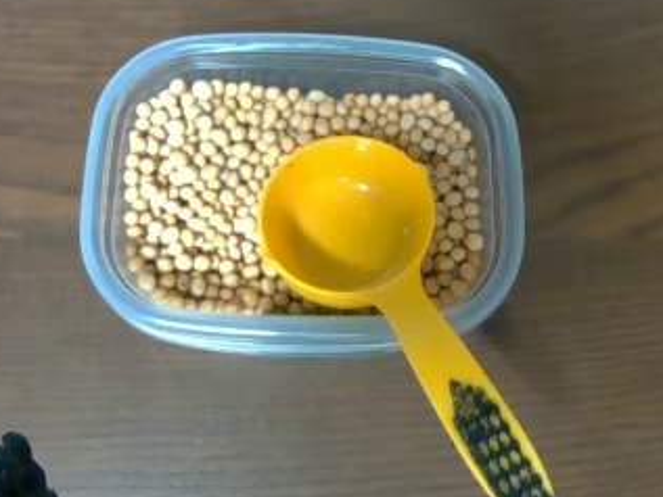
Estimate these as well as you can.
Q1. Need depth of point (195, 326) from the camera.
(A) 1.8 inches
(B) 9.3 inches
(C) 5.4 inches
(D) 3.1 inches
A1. B

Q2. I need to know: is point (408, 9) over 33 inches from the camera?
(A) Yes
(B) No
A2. B

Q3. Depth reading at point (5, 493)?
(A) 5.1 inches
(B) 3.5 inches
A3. B

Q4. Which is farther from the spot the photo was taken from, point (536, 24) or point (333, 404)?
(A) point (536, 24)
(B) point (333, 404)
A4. A

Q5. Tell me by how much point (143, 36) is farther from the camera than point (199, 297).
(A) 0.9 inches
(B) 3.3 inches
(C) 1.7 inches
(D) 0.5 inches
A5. B

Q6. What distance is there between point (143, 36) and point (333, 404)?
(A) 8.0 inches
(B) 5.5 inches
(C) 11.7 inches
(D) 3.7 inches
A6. A

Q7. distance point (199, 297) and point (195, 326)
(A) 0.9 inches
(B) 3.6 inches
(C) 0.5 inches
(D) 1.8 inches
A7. A

